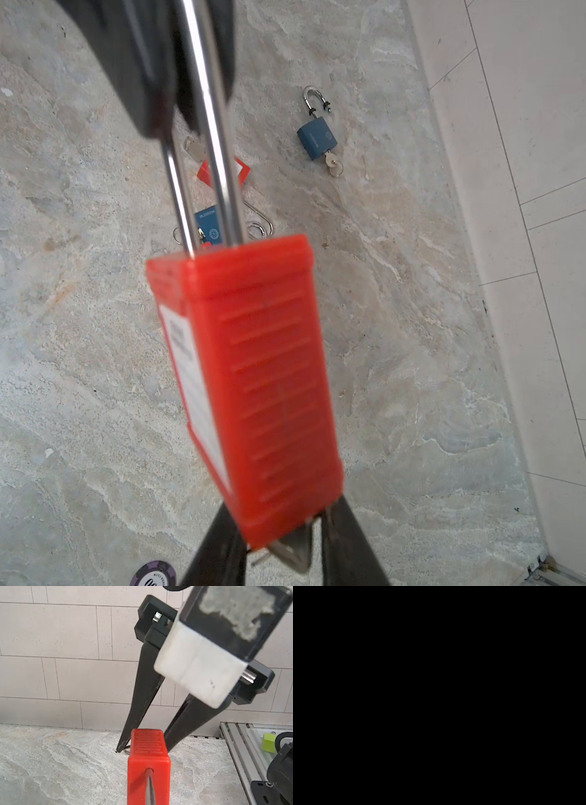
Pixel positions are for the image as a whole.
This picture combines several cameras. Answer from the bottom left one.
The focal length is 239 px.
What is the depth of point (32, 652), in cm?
65.7
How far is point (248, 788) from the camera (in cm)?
49.3
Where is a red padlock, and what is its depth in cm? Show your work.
Location: (149, 761)
Edges: (127, 777), (170, 778)
Size in the image = √((170 - 127)² + (778 - 777)²) = 43 px
True size ≈ 2.1 cm
Distance from the camera = focal length × true size / size in the image = 239 × 2.1 / 43 = 11.7 cm
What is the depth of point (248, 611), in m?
0.080
